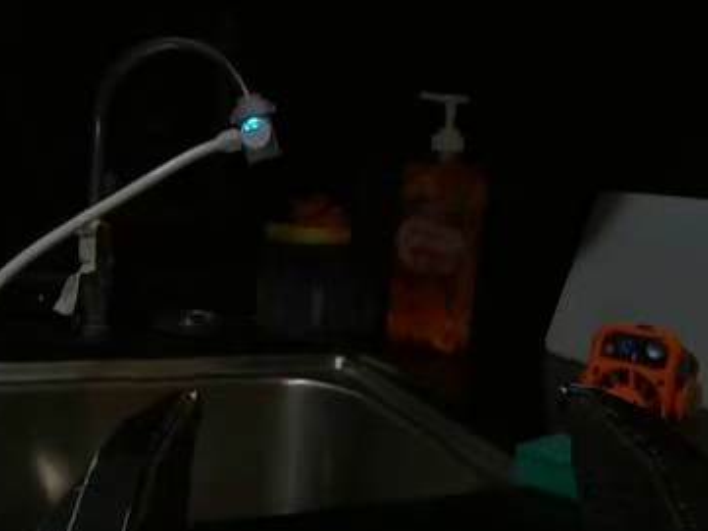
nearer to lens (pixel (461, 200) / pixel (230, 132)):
Pixel (230, 132).
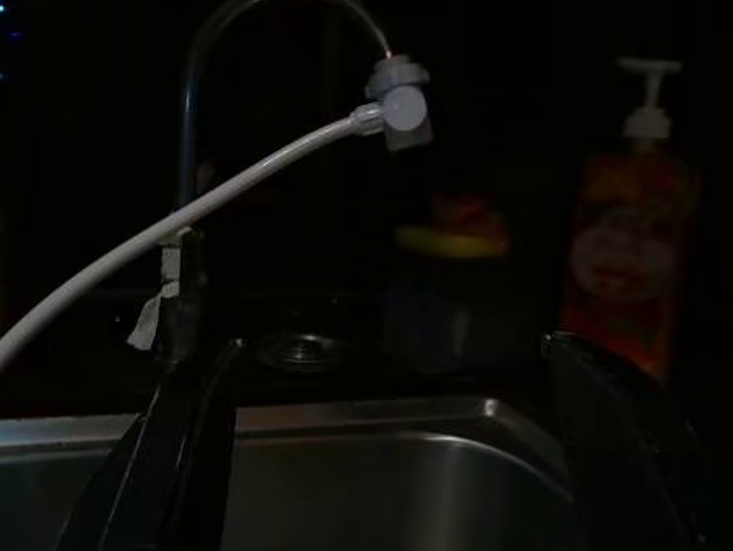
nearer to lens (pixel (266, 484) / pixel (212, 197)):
Pixel (212, 197).
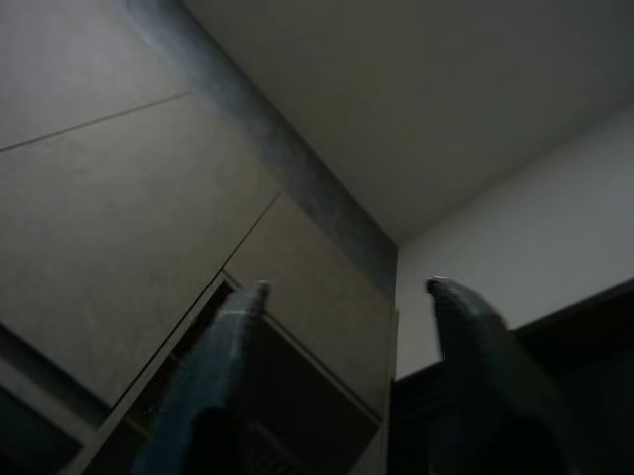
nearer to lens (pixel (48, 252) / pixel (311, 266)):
Pixel (48, 252).
